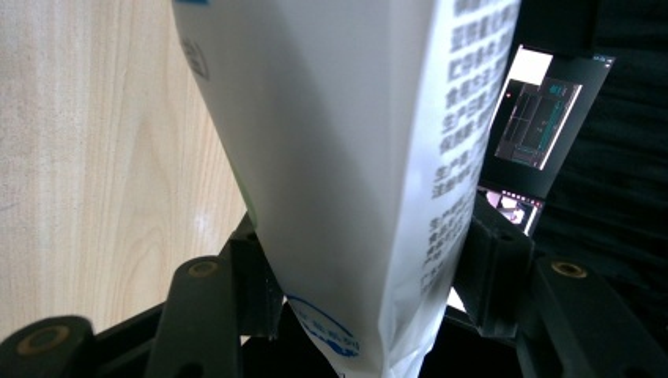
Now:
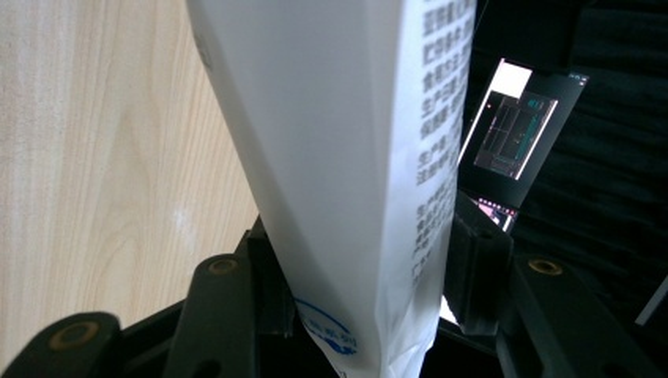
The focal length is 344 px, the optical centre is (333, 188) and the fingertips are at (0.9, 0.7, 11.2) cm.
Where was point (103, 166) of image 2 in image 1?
[124, 174]
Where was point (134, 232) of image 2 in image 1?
[158, 238]
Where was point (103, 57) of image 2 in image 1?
[119, 65]
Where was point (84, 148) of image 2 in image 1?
[105, 158]
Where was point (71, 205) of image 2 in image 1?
[95, 214]
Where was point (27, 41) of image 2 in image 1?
[45, 54]
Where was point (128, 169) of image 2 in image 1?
[149, 176]
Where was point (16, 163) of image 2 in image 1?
[41, 175]
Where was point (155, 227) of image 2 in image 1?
[178, 233]
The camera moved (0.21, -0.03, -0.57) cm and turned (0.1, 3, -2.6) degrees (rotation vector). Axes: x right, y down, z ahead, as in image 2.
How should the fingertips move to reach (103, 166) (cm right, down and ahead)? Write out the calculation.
Same point in image 1: (124, 174)
Lens distortion: small
Corrected for the turn = (124, 174) rotated by (-0.1, -3, 2.6) degrees = (99, 164)
Parallax in x = 99 - 103 = -4 px, too small to triangulate
Estimated depth ~ 19.4 cm
Right of the camera = (x - centre x) * depth / focal length = (103 - 333) * 19.4 / 344 = -13.0 cm
Down from the camera = (y - centre y) * depth / focal length = (166 - 188) * 19.4 / 344 = -1.2 cm
From the fingertips = (right, down, depth) - fingertips = (-13.0, -1.2, 19.4) - (0.9, 0.7, 11.2) = (-13.9, -1.9, 8.2) cm
Between the fingers? no
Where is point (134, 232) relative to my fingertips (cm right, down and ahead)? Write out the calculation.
Same point in image 1: (158, 238)
Lens distortion: small
Corrected for the turn = (158, 238) rotated by (-0.1, -3, 2.6) degrees = (132, 231)
Parallax in x = 132 - 134 = -2 px, too small to triangulate
Estimated depth ~ 23.6 cm
Right of the camera = (x - centre x) * depth / focal length = (134 - 333) * 23.6 / 344 = -13.7 cm
Down from the camera = (y - centre y) * depth / focal length = (232 - 188) * 23.6 / 344 = 3.0 cm
From the fingertips = (right, down, depth) - fingertips = (-13.7, 3.0, 23.6) - (0.9, 0.7, 11.2) = (-14.6, 2.3, 12.4) cm
Between the fingers? no
